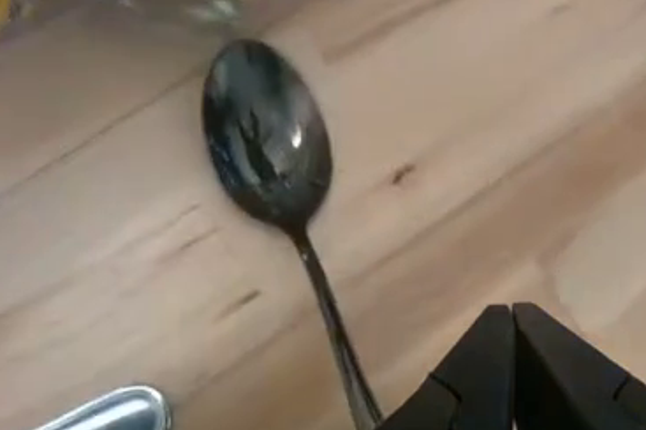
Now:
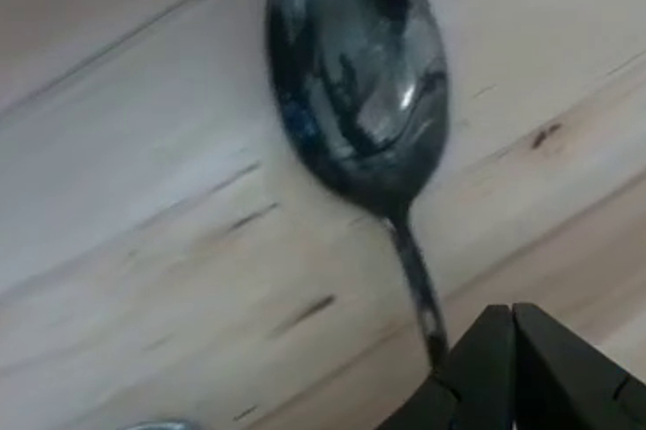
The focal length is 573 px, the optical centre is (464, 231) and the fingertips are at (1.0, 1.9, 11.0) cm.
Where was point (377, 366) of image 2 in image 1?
[294, 339]
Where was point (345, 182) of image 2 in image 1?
[260, 209]
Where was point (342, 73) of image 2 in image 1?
[250, 121]
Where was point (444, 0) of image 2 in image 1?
[323, 92]
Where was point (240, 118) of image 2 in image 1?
[185, 175]
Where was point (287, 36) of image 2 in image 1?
[216, 107]
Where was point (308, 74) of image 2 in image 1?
[229, 125]
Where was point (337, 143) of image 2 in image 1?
[249, 173]
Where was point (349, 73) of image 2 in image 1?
[255, 121]
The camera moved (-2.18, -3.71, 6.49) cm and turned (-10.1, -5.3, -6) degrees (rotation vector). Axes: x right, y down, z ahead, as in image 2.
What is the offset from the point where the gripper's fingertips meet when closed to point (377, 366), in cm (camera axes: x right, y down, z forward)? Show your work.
Same point in image 1: (294, 339)
Lens distortion: small
Without the rotation = (294, 339) rotated by (10.1, 5.3, 6) degrees = (348, 221)
Shift in y = 221 - 366 = -145 px
Pixels from centre = 221 - 231 = -10 px
Depth = (focal length × move down - pixels from centre × move ahead) / shift = (573 × (-3.71) - (-10) × 6.49) / (-145) = (-2125.83 - (-64.9)) / (-145) = -2060.93 / (-145) = 14.2 cm
Right of the camera = (x - centre x) × depth / focal length = (377 - 464) × 14.2 / 573 = -2.2 cm
Down from the camera = (y - centre y) × depth / focal length = (366 - 231) × 14.2 / 573 = 3.3 cm
From the fingertips = (right, down, depth) - fingertips = (-2.2, 3.3, 14.2) - (1.0, 1.9, 11.0) = (-3.2, 1.4, 3.2) cm
If I closed now, would that point be between the fingertips? no
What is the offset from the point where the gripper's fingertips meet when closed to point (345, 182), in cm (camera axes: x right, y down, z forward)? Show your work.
Same point in image 1: (260, 209)
Lens distortion: small
Without the rotation = (260, 209) rotated by (10.1, 5.3, 6) degrees = (322, 90)
Shift in y = 90 - 182 = -92 px
Pixels from centre = 90 - 231 = -141 px
Depth = (focal length × move down - pixels from centre × move ahead) / shift = (573 × (-3.71) - (-141) × 6.49) / (-92) = (-2125.83 - (-915.09)) / (-92) = -1210.74 / (-92) = 13.2 cm
Right of the camera = (x - centre x) × depth / focal length = (345 - 464) × 13.2 / 573 = -2.7 cm
Down from the camera = (y - centre y) × depth / focal length = (182 - 231) × 13.2 / 573 = -1.1 cm
From the fingertips = (right, down, depth) - fingertips = (-2.7, -1.1, 13.2) - (1.0, 1.9, 11.0) = (-3.7, -3.0, 2.2) cm
If I closed now, would that point be between the fingertips? no
